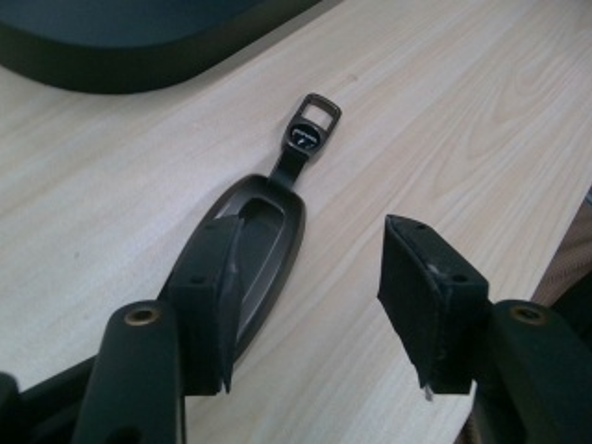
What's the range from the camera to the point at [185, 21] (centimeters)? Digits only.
18.8
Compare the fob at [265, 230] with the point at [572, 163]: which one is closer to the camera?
fob at [265, 230]
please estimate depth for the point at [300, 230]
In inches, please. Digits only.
6.7
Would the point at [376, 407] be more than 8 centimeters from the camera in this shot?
Yes
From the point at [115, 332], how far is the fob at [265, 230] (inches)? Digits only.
4.0
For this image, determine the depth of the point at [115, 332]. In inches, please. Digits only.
2.5
